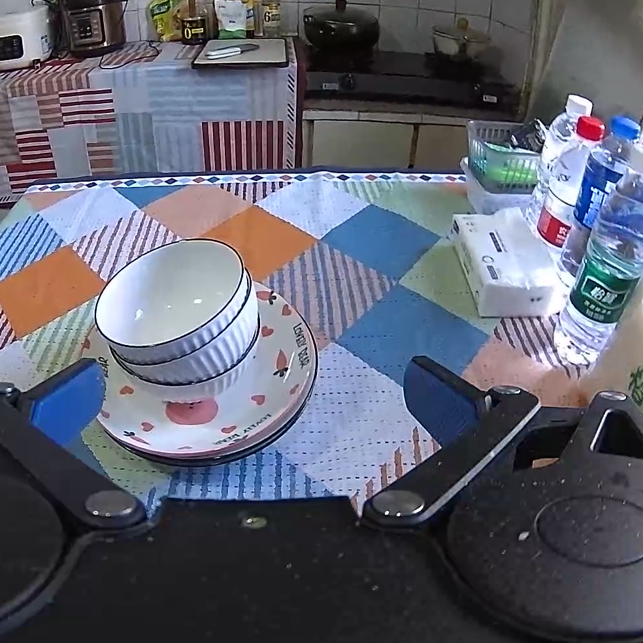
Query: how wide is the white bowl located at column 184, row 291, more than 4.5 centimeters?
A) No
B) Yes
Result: B
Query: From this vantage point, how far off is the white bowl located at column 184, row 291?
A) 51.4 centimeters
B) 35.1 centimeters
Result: B
